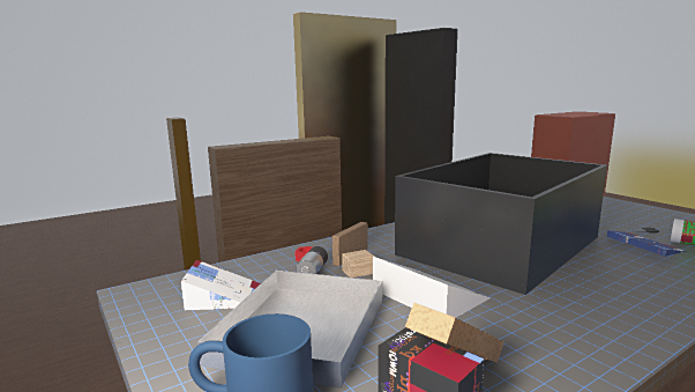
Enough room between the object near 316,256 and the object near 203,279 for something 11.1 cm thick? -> no
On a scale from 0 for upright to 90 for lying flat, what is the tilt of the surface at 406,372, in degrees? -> 0 degrees
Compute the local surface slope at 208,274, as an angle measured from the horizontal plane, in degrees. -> 25 degrees
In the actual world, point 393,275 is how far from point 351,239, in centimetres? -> 16.0 cm
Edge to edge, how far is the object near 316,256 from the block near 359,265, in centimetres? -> 2.8 cm
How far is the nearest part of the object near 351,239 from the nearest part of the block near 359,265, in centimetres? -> 1.9 cm
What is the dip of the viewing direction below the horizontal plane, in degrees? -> 14 degrees
